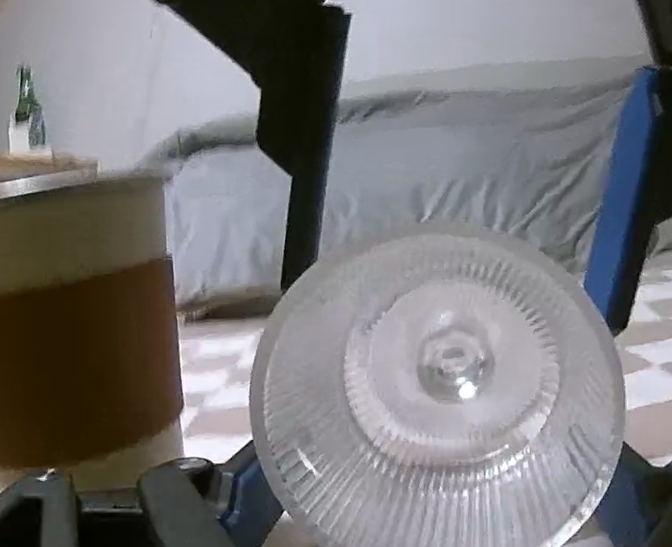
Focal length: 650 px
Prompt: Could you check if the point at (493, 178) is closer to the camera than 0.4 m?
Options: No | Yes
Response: No

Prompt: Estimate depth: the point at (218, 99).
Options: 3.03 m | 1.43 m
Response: 1.43 m

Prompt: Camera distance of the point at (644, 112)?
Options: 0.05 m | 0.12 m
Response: 0.12 m

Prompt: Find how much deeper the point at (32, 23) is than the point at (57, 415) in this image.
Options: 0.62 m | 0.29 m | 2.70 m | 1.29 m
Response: 1.29 m

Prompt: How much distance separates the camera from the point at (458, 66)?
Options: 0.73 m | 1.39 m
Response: 1.39 m

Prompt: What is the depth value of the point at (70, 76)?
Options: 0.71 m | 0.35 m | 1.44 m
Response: 1.44 m

